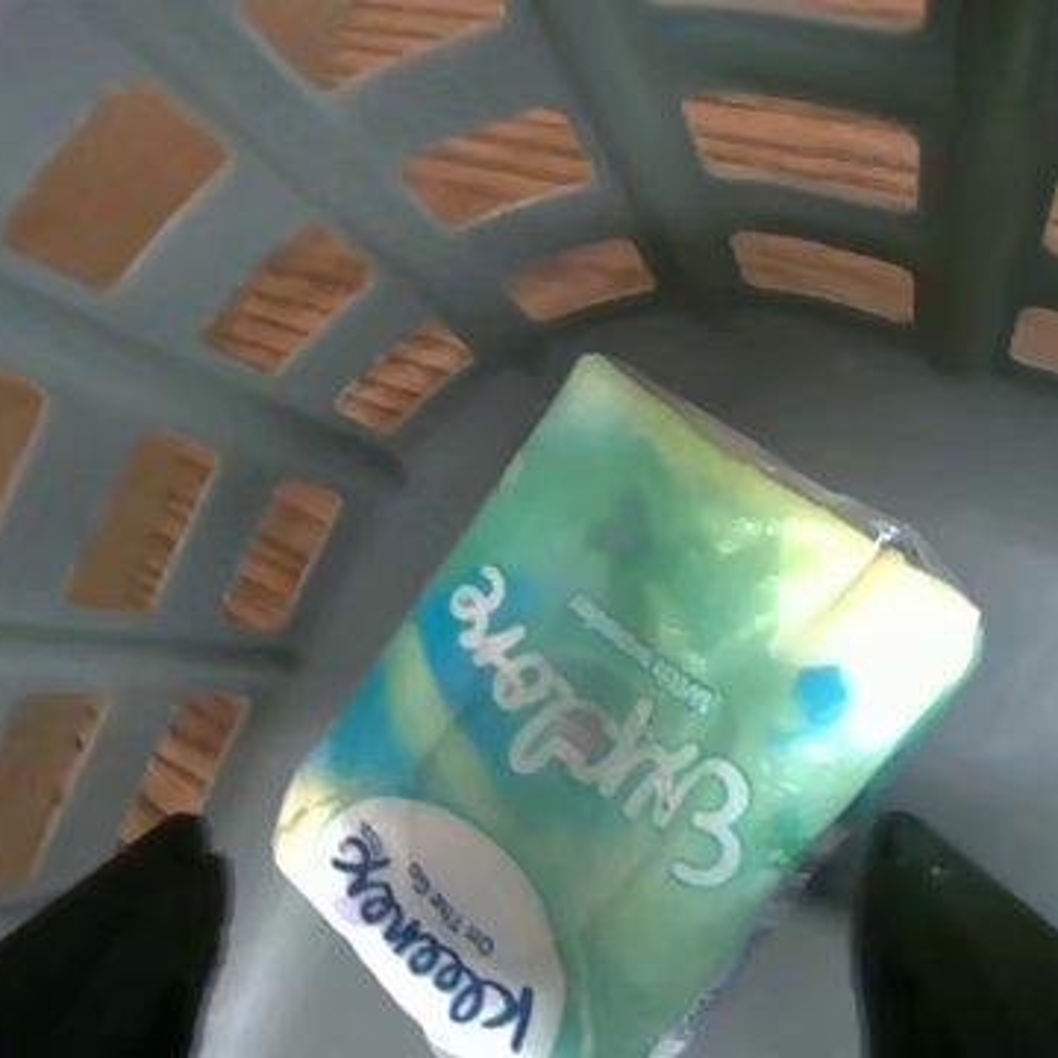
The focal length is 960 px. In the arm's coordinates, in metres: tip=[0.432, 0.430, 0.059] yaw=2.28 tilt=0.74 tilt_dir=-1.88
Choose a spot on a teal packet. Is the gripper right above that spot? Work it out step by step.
Teal packet: pixel (683, 645)
Spot straight below the gripper: (535, 853)
Gap right in the picture ≈ 0.017 m
Gap up in the picture ≈ 0.023 m
Picture right, in the arm's axes = (cos(yaw), sin(yaw)) = (cos(2.28), sin(2.28)) = (-0.651, 0.759)
Picture up, in the arm's axes = (-sin(yaw), cos(yaw)) = (-0.759, -0.651)
Move = gap right × picture right + gap up × picture up = 0.017 × (-0.651, 0.759) + 0.023 × (-0.759, -0.651) = (-0.029, -0.002) m
New position = tip + move = (0.432, 0.430) + (-0.029, -0.002) = (0.403, 0.428) m
Length of the move = √((-0.029)² + (-0.002)²) = 0.029 m
Lined up (within 0.02 m)? 0.029 ≥ 0.02, so no
